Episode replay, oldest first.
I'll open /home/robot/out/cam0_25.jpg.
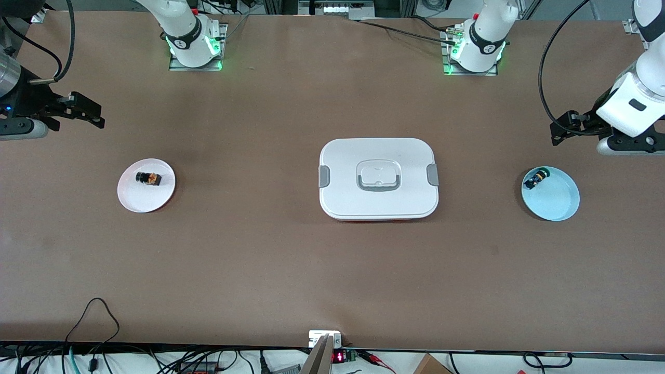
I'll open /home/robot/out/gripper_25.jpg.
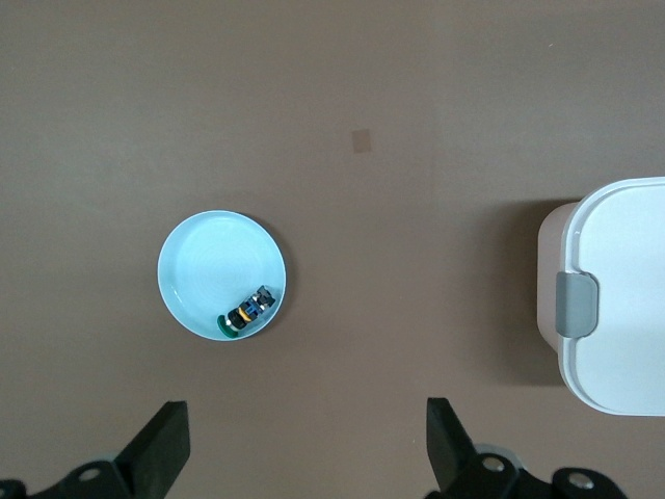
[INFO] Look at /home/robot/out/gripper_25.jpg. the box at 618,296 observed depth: 38.0 centimetres
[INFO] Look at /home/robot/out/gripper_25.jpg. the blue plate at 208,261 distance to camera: 58.0 centimetres
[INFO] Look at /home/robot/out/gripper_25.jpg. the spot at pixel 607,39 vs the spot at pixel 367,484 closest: the spot at pixel 607,39
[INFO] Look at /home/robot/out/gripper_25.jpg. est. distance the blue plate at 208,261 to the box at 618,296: 49.6 centimetres
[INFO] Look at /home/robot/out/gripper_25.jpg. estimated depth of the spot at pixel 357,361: 57.4 centimetres
